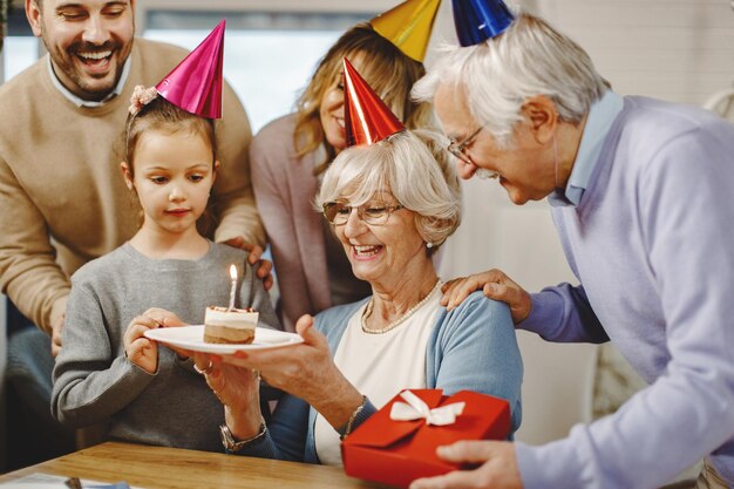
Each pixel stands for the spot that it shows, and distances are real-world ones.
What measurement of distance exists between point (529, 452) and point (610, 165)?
0.49 m

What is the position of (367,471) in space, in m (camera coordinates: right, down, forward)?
(0.00, 0.35, 1.19)

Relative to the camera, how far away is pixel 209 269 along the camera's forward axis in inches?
72.6

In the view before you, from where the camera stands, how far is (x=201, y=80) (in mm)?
1786

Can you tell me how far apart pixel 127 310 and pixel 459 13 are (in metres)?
1.00

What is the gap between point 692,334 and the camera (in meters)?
1.09

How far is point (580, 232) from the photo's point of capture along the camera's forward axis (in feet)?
4.50

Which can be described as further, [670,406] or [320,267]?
[320,267]

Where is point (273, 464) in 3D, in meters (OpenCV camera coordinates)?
(-0.18, 0.42, 1.47)

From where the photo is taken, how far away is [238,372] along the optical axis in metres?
1.59

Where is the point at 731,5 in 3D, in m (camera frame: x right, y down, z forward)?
(1.08, -0.71, 2.30)

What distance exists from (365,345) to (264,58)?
1.10 metres

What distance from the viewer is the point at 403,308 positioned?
172 cm

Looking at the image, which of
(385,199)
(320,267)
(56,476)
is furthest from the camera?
(320,267)

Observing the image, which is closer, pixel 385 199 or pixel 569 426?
pixel 385 199

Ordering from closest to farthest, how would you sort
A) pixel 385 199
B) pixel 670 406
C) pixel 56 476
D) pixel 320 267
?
pixel 670 406
pixel 56 476
pixel 385 199
pixel 320 267

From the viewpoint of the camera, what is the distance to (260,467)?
1.45 m

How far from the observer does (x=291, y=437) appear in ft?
5.73

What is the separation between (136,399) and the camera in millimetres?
1764

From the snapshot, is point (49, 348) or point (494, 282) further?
point (49, 348)

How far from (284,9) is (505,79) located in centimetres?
128

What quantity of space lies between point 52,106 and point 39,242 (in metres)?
0.37

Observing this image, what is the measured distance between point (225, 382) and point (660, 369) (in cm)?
83
